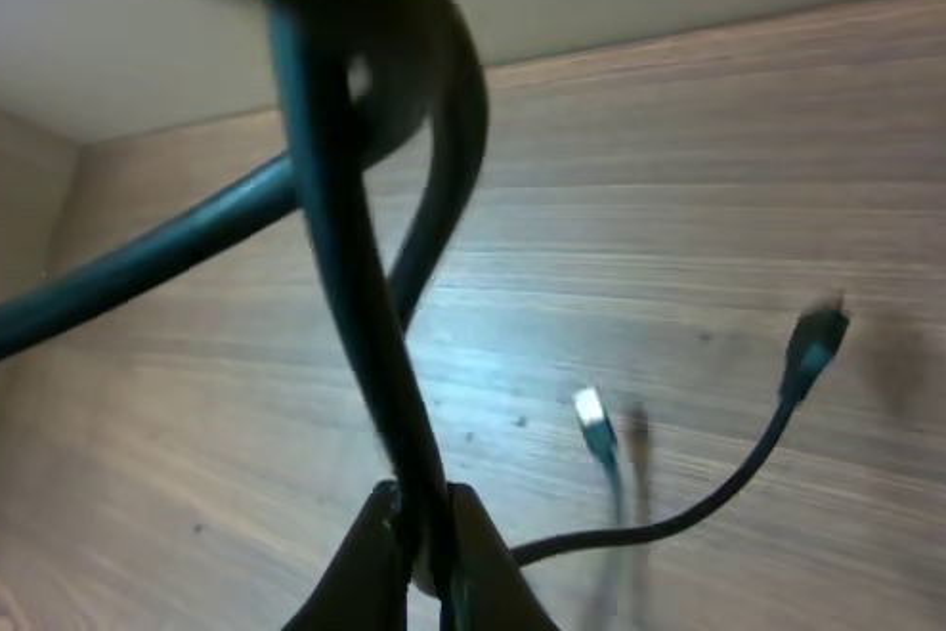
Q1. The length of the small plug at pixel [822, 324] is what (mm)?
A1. roughly 50mm

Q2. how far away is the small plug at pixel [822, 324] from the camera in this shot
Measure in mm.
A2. roughly 289mm

